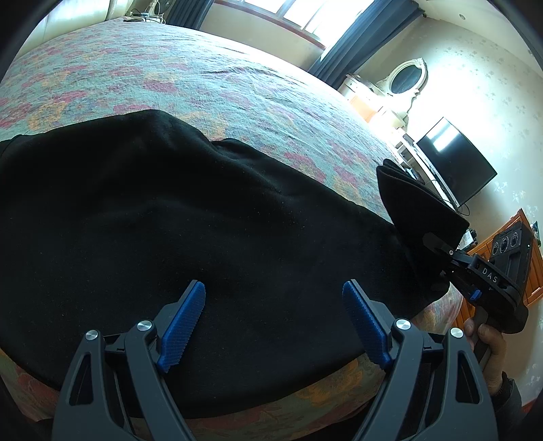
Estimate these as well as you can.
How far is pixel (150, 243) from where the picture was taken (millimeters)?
109 millimeters
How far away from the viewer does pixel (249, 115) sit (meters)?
0.324 meters
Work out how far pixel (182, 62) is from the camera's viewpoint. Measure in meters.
0.359 meters
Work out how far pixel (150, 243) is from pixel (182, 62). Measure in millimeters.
512 millimeters
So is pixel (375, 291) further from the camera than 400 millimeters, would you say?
no
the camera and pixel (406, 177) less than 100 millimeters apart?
no
